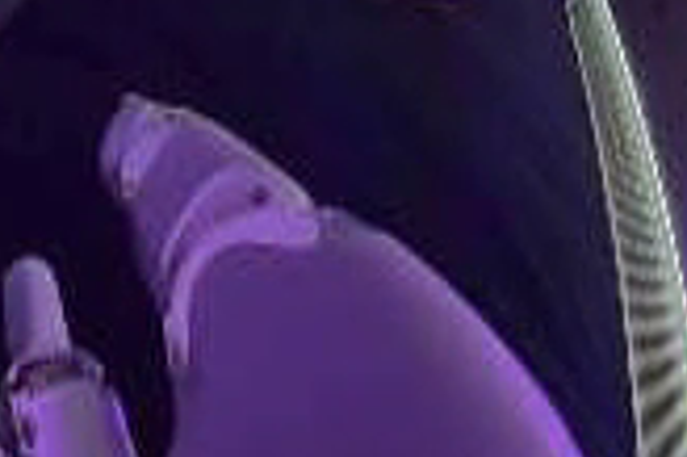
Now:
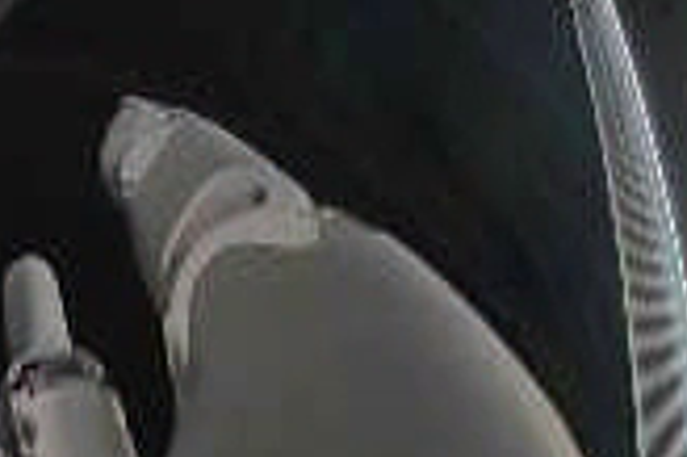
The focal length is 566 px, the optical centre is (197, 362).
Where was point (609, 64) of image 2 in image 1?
[605, 68]
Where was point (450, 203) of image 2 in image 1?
[446, 207]
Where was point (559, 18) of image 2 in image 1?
[554, 21]
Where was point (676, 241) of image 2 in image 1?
[675, 252]
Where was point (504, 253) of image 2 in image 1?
[501, 257]
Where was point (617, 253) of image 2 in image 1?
[615, 259]
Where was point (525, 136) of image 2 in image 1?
[521, 138]
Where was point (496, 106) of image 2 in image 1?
[492, 110]
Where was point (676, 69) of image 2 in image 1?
[671, 68]
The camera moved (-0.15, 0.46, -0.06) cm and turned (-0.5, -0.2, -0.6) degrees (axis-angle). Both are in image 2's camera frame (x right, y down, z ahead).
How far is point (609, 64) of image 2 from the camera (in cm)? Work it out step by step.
Same point in image 1: (605, 68)
Lens distortion: too large to triangulate
Depth ≈ 213.5 cm
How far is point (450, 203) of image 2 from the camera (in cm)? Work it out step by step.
Same point in image 1: (446, 207)
Lens distortion: too large to triangulate
Depth ≈ 129.4 cm
